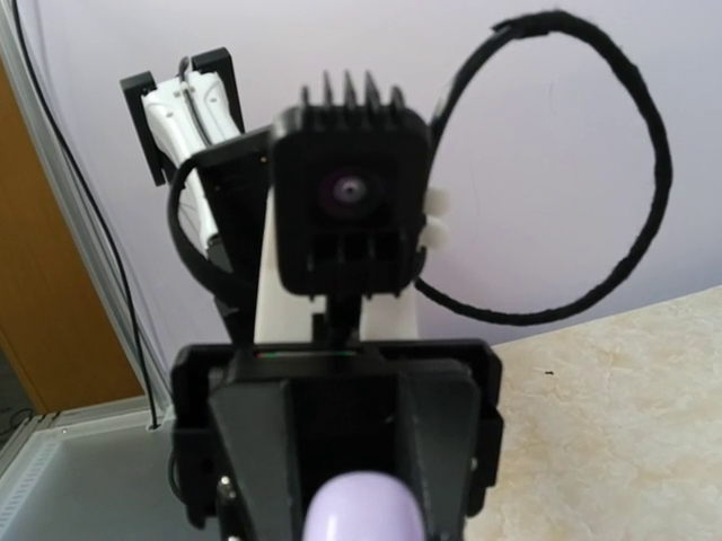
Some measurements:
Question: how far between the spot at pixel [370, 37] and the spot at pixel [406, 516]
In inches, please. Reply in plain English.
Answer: The distance separating the spot at pixel [370, 37] and the spot at pixel [406, 516] is roughly 24.7 in.

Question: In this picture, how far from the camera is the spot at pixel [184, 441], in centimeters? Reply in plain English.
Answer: Relative to the camera, the spot at pixel [184, 441] sits at a depth of 16.0 cm.

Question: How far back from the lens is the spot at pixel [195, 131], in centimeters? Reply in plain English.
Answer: The depth of the spot at pixel [195, 131] is 38.2 cm.

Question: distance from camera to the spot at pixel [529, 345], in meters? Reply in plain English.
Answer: The distance from the camera to the spot at pixel [529, 345] is 0.717 m.

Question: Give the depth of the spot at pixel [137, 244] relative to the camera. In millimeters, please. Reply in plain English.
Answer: In this image, the depth of the spot at pixel [137, 244] is roughly 735 mm.

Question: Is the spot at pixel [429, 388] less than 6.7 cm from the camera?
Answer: no

